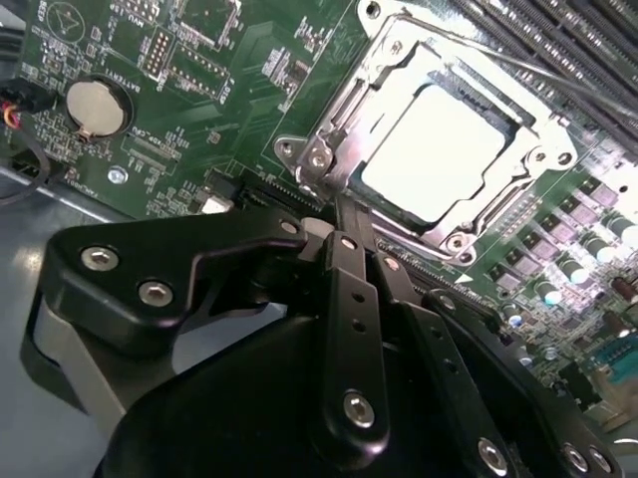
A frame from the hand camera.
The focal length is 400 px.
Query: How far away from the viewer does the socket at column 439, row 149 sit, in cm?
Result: 14.7 cm
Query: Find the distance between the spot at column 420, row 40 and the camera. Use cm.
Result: 13.1 cm
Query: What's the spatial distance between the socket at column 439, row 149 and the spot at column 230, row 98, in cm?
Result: 8.0 cm
